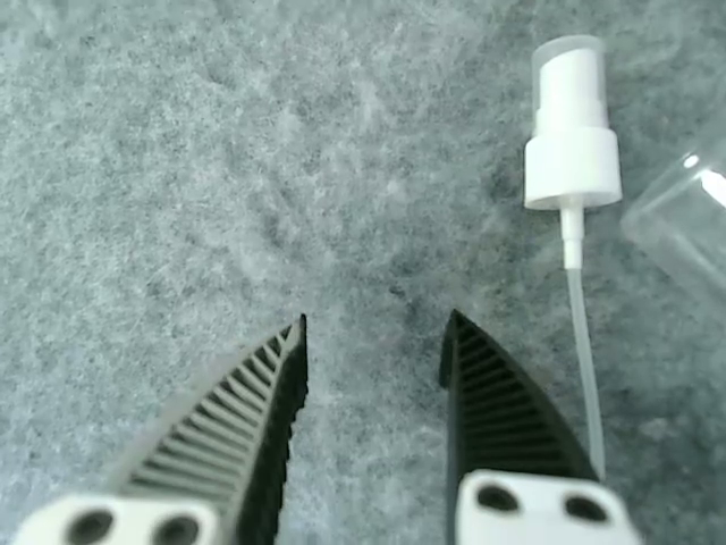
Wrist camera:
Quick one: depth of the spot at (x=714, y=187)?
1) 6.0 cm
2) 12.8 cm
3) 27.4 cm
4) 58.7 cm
2

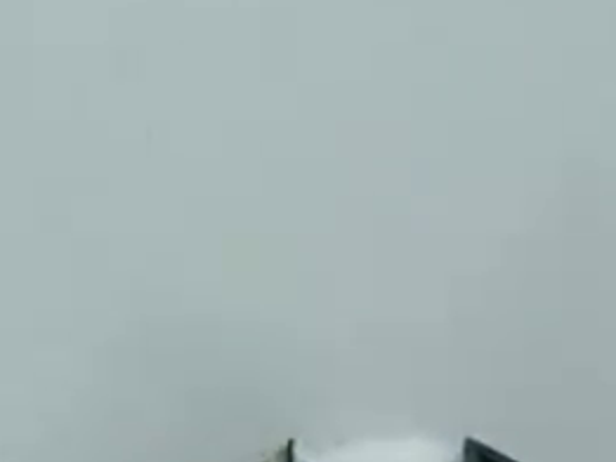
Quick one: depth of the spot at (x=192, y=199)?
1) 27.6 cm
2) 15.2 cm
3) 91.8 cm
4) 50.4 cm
4

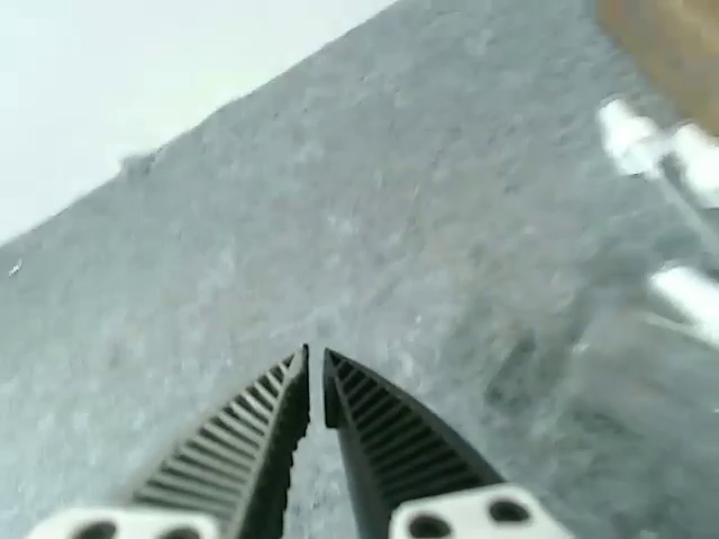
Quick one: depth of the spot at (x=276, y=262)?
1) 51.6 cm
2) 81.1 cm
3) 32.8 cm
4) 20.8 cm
3

